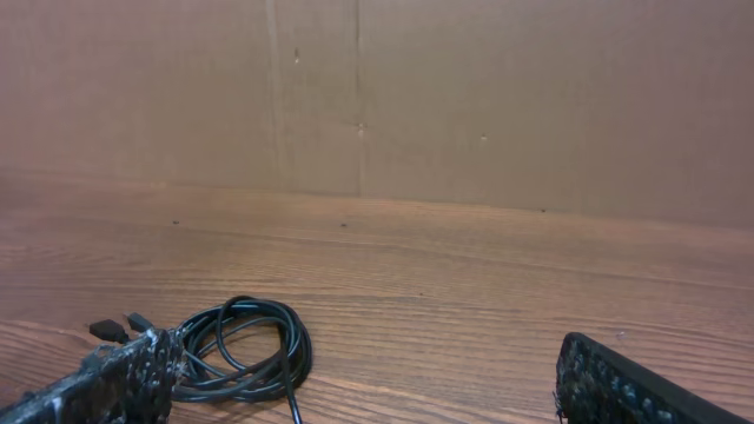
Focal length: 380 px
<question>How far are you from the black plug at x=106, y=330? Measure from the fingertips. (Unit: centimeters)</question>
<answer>37.7 centimeters</answer>
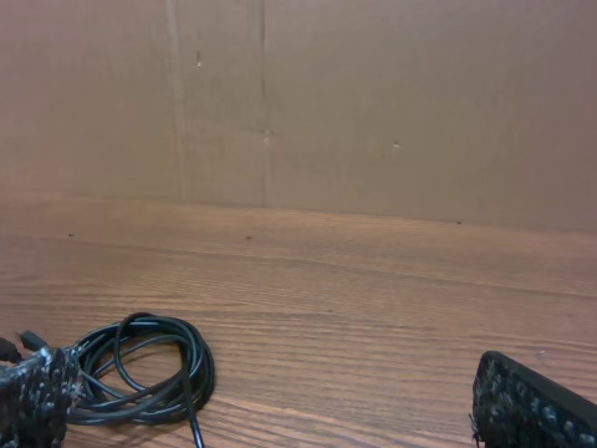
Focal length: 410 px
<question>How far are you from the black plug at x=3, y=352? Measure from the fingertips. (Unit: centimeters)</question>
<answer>36.6 centimeters</answer>
